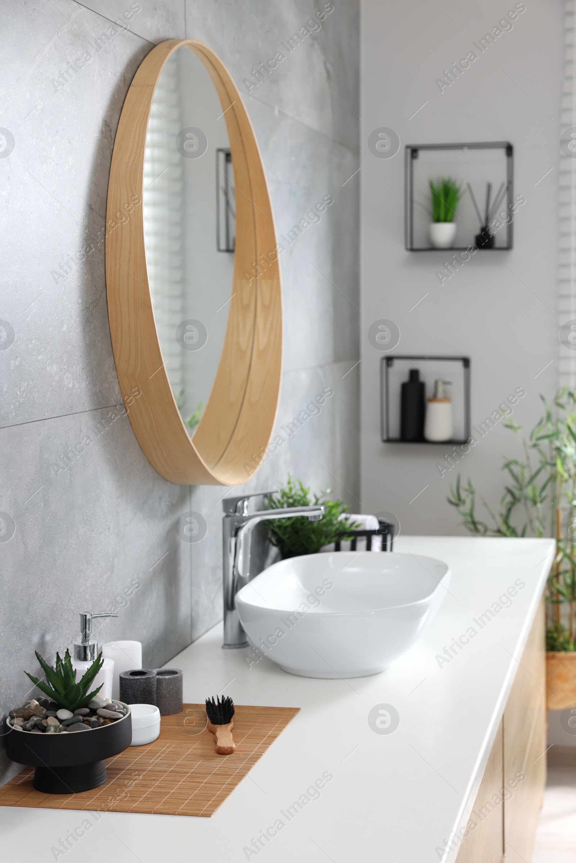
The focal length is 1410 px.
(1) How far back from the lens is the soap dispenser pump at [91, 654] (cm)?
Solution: Somewhere near 207.3 cm.
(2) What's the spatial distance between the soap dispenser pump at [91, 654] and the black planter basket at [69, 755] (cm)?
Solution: About 21.1 cm, straight-line.
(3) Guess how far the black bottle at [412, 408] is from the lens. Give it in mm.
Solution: Around 3938 mm.
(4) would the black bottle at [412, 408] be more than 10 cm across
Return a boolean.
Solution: false
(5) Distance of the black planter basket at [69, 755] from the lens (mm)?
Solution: 1891 mm, roughly.
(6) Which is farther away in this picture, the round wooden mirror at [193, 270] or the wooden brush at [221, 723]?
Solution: the round wooden mirror
